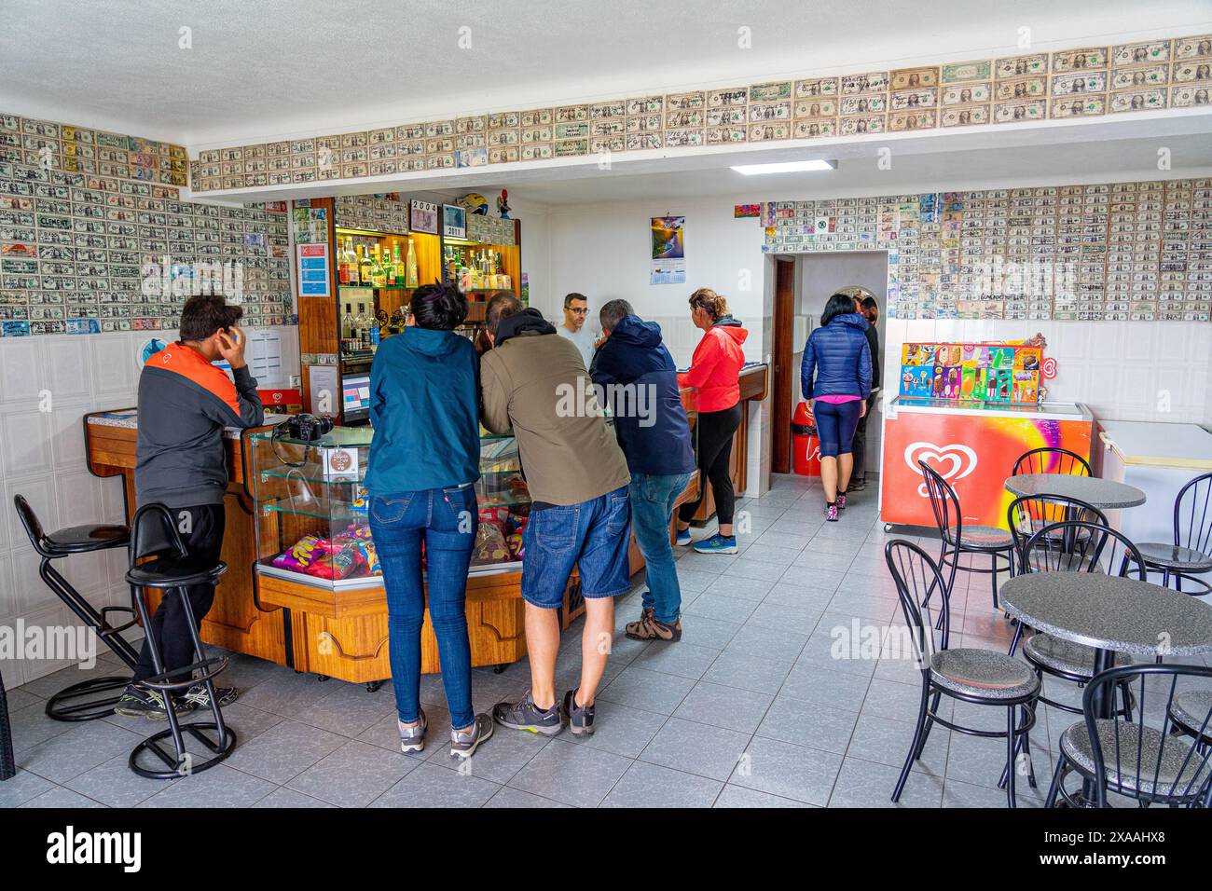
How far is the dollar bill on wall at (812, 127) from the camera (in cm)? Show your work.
Edges: (792, 130), (836, 127)
Actual size ≈ 18.5 cm
Size in the image = √((836 − 792)² + (130 − 127)²) = 44 px
Focal length ≈ 840 px
Depth = focal length × actual size ÷ size in the image = 840 × 18.5 ÷ 44 = 353.2 cm
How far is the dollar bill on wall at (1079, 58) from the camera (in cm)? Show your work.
Edges: (1051, 61), (1107, 58)
Actual size ≈ 21.3 cm
Size in the image = √((1107 − 1051)² + (61 − 58)²) = 56 px
Depth = focal length × actual size ÷ size in the image = 840 × 21.3 ÷ 56 = 319.5 cm
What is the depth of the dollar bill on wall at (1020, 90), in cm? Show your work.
Edges: (994, 90), (1046, 88)
Actual size ≈ 20.2 cm
Size in the image = √((1046 − 994)² + (90 − 88)²) = 52 px
Depth = focal length × actual size ÷ size in the image = 840 × 20.2 ÷ 52 = 326.3 cm
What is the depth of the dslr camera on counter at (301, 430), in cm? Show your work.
Edges: (280, 425), (330, 431)
Actual size ≈ 21.6 cm
Size in the image = √((330 − 280)² + (431 − 425)²) = 50 px
Depth = focal length × actual size ÷ size in the image = 840 × 21.6 ÷ 50 = 362.9 cm
